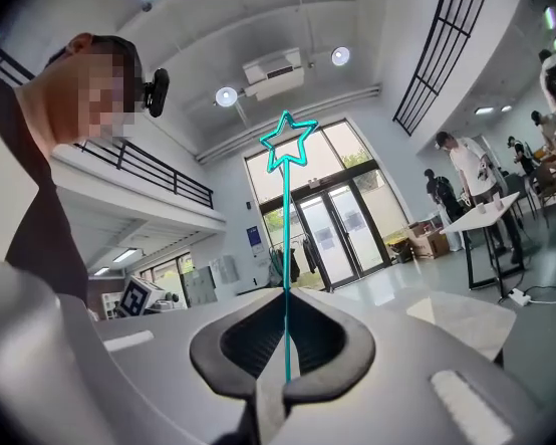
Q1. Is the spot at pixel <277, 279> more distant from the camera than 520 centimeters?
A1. no

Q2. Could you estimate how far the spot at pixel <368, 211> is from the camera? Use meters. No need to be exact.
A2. about 3.41 meters

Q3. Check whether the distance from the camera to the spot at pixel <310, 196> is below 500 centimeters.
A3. yes

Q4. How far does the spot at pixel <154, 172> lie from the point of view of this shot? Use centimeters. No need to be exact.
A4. about 245 centimeters

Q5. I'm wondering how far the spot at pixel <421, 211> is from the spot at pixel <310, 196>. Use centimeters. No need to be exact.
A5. about 282 centimeters

